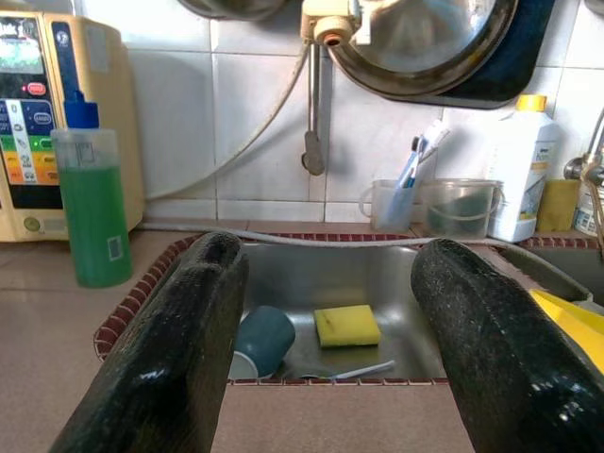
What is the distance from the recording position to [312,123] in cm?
59.8

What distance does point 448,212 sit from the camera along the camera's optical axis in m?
0.572

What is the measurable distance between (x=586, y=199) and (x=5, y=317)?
2.799 feet

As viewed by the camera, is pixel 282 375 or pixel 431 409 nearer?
pixel 431 409

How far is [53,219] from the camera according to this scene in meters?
0.479

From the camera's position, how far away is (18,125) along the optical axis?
0.441 meters

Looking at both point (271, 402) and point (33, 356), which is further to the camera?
point (33, 356)

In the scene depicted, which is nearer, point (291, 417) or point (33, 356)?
point (291, 417)

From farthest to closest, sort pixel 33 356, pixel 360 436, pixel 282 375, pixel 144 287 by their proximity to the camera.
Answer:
pixel 282 375, pixel 144 287, pixel 33 356, pixel 360 436

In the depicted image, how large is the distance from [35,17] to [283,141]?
1.160ft

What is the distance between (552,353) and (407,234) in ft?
1.914

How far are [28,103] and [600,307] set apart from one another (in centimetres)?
88.6

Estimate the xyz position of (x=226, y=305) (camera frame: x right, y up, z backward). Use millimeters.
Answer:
(-16, -16, -79)

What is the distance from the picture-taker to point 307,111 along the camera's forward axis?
621mm

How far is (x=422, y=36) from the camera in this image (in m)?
0.526

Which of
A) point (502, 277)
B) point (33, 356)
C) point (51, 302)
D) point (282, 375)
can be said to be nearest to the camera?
point (502, 277)

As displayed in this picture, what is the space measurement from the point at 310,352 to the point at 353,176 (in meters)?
0.304

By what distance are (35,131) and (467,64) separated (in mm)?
582

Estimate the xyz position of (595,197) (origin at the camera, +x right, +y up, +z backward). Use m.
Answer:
(0.503, 0.051, -0.642)

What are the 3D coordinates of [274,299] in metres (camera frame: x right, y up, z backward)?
(-0.048, -0.119, -0.622)

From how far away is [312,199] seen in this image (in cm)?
67.2

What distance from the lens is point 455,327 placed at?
3.14 inches

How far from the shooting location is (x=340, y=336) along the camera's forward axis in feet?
1.910
